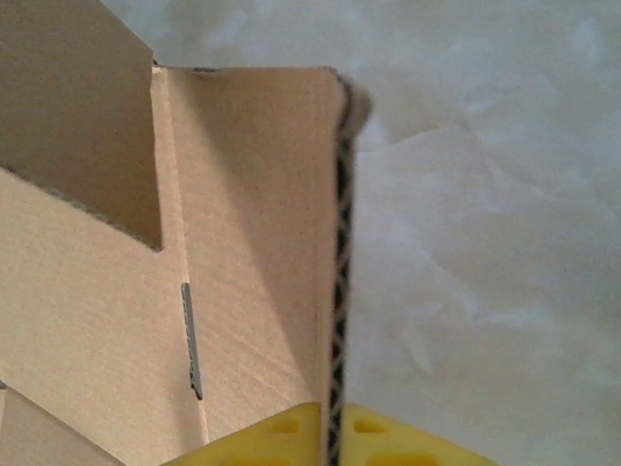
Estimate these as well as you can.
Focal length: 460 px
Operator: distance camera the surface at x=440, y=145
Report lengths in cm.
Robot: ~18.4 cm
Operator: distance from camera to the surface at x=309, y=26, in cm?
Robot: ~21.5 cm
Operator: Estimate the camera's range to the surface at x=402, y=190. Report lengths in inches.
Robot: ~7.3 in
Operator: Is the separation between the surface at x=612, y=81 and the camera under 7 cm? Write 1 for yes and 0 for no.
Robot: 0
